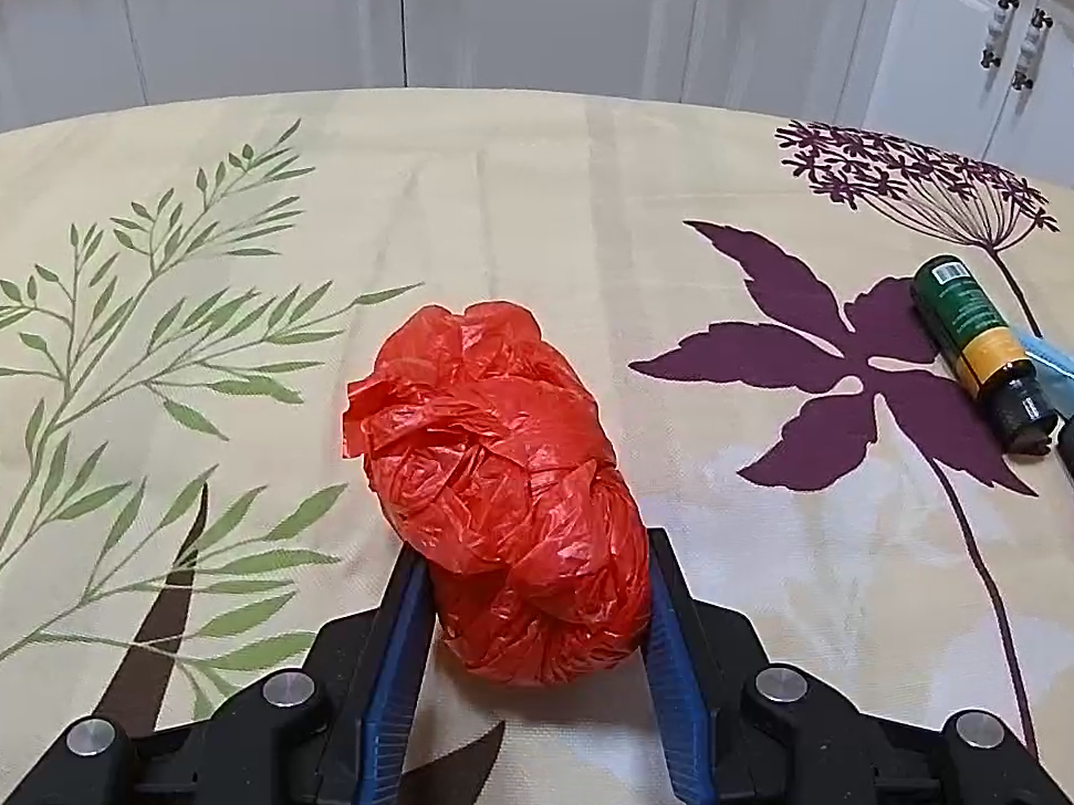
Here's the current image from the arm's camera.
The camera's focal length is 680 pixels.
Query: how wide would u say the crumpled red plastic bag is
A. 0.07 m B. 0.22 m C. 0.12 m D. 0.04 m
Result: D. 0.04 m
Query: Depth estimate for the crumpled red plastic bag, please.
A. 0.11 m B. 0.15 m
Result: A. 0.11 m
